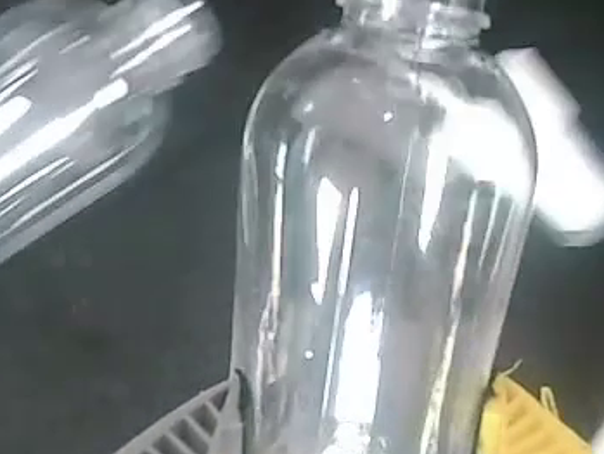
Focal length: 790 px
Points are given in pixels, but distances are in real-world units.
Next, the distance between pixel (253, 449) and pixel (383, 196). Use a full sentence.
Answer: The vector from pixel (253, 449) to pixel (383, 196) has a length of 1.8 inches.
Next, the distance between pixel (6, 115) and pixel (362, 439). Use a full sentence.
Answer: The vector from pixel (6, 115) to pixel (362, 439) has a length of 6.3 inches.
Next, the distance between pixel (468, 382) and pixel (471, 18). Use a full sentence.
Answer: The vector from pixel (468, 382) to pixel (471, 18) has a length of 2.1 inches.
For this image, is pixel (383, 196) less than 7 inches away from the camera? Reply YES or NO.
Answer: YES.
